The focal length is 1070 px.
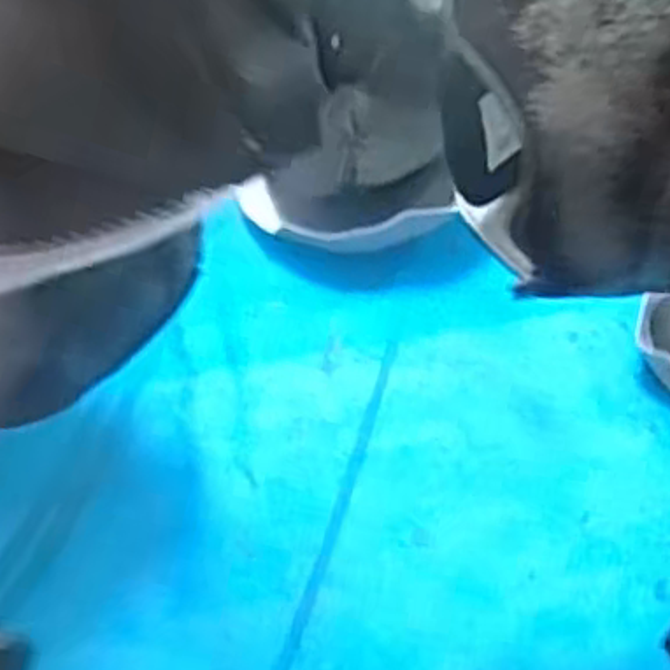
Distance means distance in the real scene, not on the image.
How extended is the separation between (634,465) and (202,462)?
0.26 meters

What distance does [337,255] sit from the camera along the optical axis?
791 mm

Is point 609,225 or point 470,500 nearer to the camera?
point 609,225

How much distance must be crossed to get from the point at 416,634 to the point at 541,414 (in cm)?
17.8

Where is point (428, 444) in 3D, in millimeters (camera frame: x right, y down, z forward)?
(57, 67, 642)

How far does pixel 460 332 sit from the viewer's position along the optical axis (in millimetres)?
724

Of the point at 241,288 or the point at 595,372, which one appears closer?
the point at 595,372

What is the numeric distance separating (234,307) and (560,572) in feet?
0.99

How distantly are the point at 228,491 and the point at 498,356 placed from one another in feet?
0.67

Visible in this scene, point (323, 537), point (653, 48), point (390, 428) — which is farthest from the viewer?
point (390, 428)

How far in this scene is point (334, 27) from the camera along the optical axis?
32.95 inches

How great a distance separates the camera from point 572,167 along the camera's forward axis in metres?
0.34

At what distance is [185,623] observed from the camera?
555mm

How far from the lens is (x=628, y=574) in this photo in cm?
56.1

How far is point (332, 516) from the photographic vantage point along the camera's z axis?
604 mm

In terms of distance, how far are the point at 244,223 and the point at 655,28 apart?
507 millimetres

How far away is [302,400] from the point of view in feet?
2.21

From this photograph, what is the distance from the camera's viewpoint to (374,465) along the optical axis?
0.63 m

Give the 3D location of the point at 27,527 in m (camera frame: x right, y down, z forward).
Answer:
(-0.170, 0.107, 0.605)

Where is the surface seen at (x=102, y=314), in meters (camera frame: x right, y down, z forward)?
(-0.114, -0.009, 0.544)

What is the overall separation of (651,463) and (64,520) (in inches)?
13.41

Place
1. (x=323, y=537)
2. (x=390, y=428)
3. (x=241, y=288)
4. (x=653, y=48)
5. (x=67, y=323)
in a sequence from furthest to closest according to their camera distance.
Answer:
(x=241, y=288)
(x=390, y=428)
(x=323, y=537)
(x=67, y=323)
(x=653, y=48)

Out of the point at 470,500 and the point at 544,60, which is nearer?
the point at 544,60
